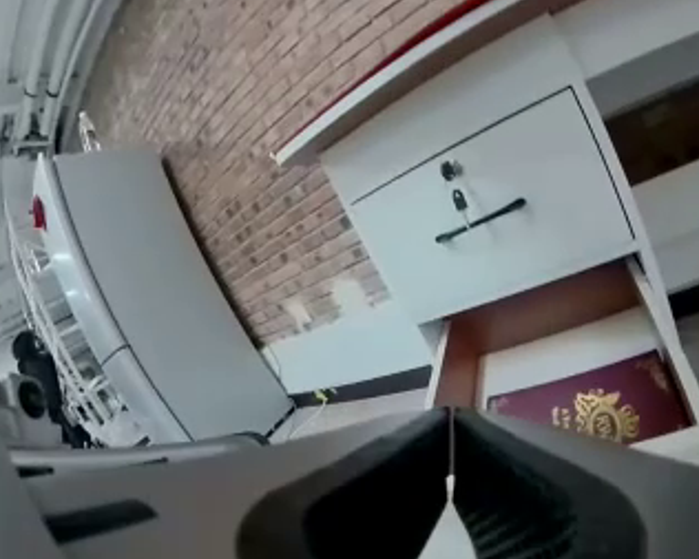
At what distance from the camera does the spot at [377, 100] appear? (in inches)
13.0 in from the camera.
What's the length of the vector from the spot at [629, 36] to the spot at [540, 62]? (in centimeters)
9.7 cm
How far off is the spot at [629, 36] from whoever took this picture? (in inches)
It's about 7.7 in away.
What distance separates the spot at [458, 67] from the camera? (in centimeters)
I'd say 29.7 cm.
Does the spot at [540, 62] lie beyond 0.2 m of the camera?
yes
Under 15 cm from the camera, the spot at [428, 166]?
no
